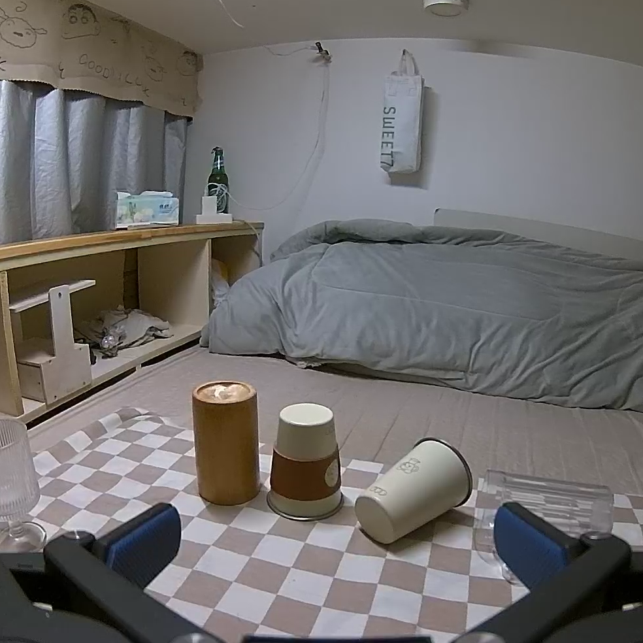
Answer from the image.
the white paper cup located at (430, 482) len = 12.3 cm
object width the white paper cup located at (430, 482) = 6.6 cm
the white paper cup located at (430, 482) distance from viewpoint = 46.5 cm
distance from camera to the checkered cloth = 41.1 cm
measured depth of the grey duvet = 112.9 cm
